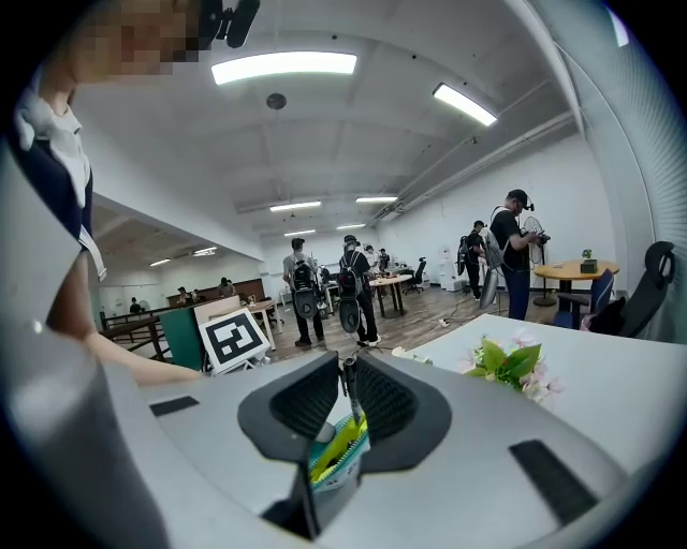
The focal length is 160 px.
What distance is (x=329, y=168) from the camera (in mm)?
3380

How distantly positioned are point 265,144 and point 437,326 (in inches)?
166.92

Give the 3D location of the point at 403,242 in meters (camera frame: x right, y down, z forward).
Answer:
(1.990, -1.084, 5.618)

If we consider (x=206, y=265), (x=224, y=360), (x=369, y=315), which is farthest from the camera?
(x=206, y=265)

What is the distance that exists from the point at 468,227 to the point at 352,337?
358.4 centimetres

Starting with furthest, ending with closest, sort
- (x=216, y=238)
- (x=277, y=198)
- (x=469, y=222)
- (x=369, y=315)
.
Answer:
(x=277, y=198)
(x=469, y=222)
(x=216, y=238)
(x=369, y=315)

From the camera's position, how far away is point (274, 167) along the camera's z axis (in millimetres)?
2937

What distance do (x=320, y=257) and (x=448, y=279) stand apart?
416.8 cm

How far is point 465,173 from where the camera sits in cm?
278.9

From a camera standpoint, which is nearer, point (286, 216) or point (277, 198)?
point (277, 198)

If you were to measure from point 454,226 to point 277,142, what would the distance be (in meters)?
4.400

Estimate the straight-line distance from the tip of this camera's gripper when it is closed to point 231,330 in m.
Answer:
0.134

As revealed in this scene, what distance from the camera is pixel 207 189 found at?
2.447 metres

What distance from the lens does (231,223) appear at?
3.507 metres

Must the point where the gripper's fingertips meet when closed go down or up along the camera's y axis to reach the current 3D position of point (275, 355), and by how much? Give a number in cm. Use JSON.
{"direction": "down", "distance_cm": 122.6}

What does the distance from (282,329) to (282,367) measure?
12.674ft

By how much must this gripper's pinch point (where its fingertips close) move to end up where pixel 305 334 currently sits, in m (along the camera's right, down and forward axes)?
(-0.693, 0.961, 2.446)

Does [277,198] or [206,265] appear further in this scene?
[206,265]

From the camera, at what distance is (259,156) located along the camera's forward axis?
2.516 m

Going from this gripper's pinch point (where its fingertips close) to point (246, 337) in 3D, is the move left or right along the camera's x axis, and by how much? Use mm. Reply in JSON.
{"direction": "left", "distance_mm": 106}

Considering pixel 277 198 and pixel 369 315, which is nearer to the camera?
pixel 369 315

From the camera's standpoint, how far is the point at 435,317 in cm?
254.4

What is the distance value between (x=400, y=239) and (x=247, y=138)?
208.70 inches

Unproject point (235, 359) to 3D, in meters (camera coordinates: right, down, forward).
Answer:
(-0.112, 0.087, 0.132)

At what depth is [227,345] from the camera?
0.140m

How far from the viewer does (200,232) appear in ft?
7.416

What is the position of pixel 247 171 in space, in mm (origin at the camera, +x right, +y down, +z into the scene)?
(-2111, -2153, 2775)
